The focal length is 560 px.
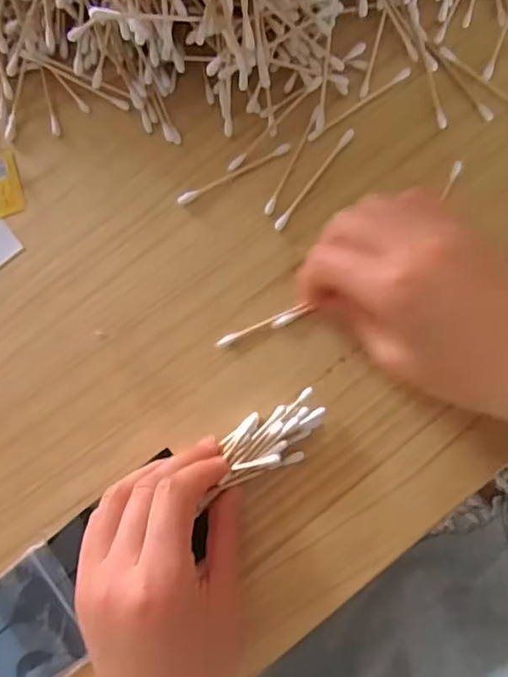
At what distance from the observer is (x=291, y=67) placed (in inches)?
12.90

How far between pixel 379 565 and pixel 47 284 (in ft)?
0.809

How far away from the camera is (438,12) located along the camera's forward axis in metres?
0.333

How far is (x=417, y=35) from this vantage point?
0.328 meters

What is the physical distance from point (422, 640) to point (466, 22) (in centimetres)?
39.0

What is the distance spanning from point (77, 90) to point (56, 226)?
0.279ft

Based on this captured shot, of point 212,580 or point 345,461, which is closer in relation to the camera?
point 212,580

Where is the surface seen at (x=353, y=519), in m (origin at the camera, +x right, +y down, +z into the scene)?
(0.054, 0.099, 0.305)

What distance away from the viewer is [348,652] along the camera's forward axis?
1.273 feet

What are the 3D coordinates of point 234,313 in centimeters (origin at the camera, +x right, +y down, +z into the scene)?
(-1.1, -1.4, 32.4)

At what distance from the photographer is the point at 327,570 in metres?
0.304

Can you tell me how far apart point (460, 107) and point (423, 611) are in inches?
12.98

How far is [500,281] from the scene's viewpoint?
24.5cm

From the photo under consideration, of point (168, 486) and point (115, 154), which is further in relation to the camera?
point (115, 154)

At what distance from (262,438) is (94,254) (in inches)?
5.75

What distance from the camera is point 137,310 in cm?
32.6

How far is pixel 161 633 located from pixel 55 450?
5.25 inches

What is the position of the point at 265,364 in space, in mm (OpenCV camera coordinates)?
(7, 15, 321)

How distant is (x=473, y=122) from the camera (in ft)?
1.067

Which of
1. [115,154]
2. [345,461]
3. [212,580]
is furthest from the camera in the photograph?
[115,154]

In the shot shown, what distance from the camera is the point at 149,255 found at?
0.331 metres

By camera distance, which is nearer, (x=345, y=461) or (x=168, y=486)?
(x=168, y=486)

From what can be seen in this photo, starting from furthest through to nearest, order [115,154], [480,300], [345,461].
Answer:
[115,154] → [345,461] → [480,300]
